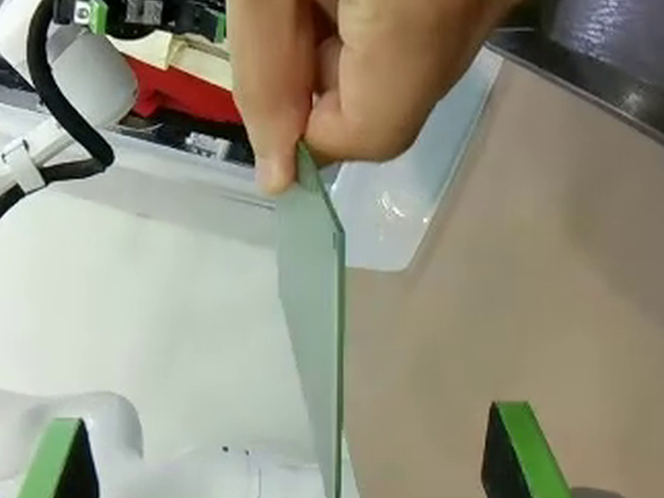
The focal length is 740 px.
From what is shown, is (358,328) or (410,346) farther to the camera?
(358,328)

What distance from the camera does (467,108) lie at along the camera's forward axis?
0.59 metres

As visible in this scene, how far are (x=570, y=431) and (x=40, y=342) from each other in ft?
5.65

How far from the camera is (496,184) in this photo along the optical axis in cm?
55.8

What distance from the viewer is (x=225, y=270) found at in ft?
6.08

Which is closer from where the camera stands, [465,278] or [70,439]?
[70,439]

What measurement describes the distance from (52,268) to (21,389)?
0.40m

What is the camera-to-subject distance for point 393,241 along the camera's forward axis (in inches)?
25.18

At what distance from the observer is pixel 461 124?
596mm

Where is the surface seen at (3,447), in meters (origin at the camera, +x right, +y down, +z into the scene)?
(-0.374, 0.232, 0.777)

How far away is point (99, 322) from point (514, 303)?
1553 millimetres

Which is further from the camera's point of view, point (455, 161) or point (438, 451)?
point (455, 161)

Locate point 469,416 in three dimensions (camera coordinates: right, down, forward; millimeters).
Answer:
(97, 117, 506)

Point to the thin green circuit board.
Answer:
[317, 324]

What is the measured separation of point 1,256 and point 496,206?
5.003 ft

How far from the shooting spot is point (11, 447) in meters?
0.78

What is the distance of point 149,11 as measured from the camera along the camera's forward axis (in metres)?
0.57

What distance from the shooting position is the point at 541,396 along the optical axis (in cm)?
43.6
